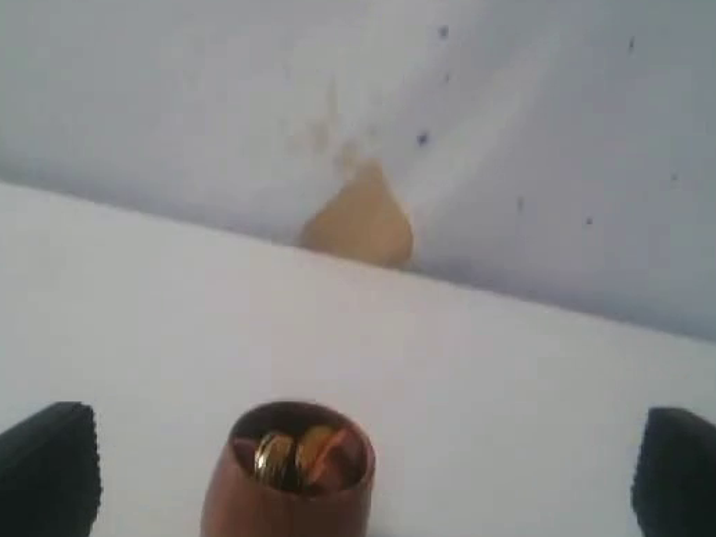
> Checking: how far is the point at (x=323, y=330) from the point at (x=670, y=395), in inches?
12.0 inches
> For the log: distance between the point at (x=682, y=125) and the point at (x=700, y=184), in inches?
2.6 inches
> Can you see whether the point at (x=700, y=184) or the point at (x=323, y=330) is farther from the camera?
The point at (x=700, y=184)
